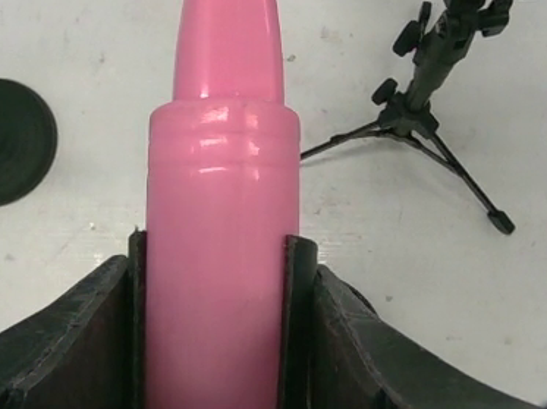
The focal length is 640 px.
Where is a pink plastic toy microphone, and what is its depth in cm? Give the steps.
Pixel: (222, 156)
Edges: (147, 243), (283, 243)
Size in pixels = 283 − 147 = 136 px
True size ≈ 2.6 cm
Distance from the camera = focal length × true size / size in pixels = 640 × 2.6 / 136 = 12.2 cm
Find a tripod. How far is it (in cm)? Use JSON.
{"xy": [404, 123], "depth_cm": 45.8}
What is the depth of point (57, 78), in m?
0.546
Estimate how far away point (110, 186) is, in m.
0.524
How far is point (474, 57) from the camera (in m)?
0.524
